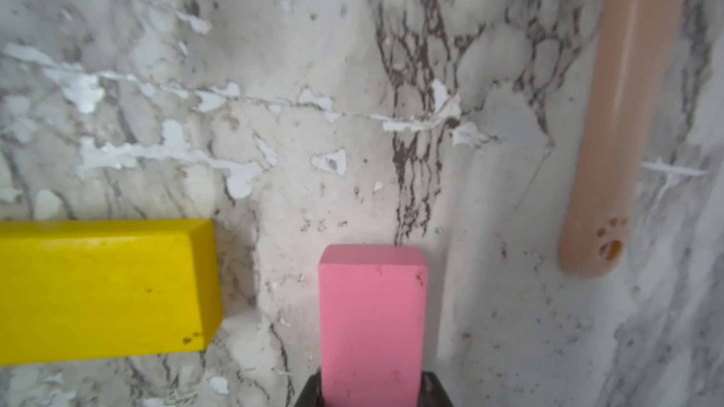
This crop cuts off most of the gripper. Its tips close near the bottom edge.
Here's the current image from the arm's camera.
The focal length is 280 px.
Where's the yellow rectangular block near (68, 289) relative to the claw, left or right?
Left
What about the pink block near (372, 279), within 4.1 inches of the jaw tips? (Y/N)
Y
